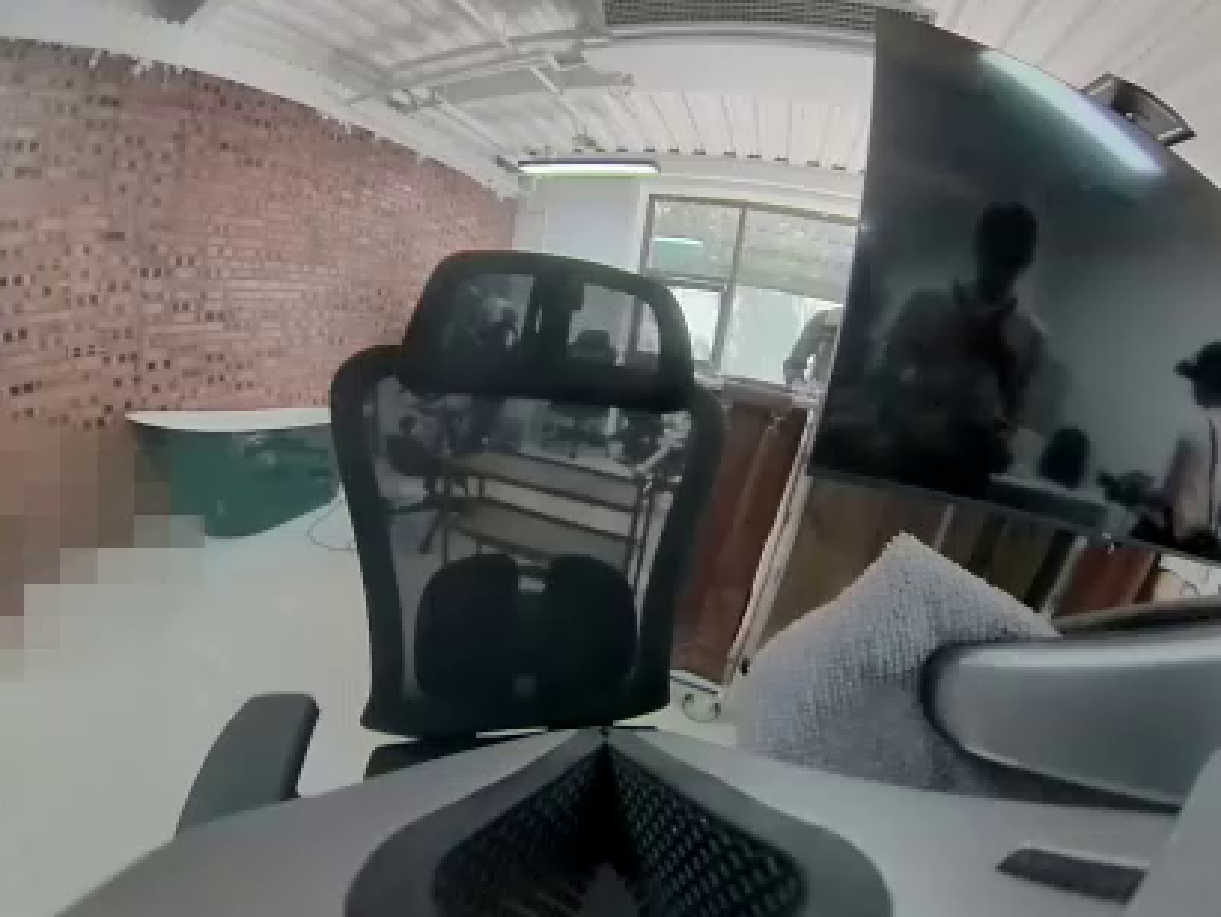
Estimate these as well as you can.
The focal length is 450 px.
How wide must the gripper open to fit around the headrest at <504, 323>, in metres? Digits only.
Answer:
0.162
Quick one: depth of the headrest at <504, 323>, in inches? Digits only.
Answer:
18.2
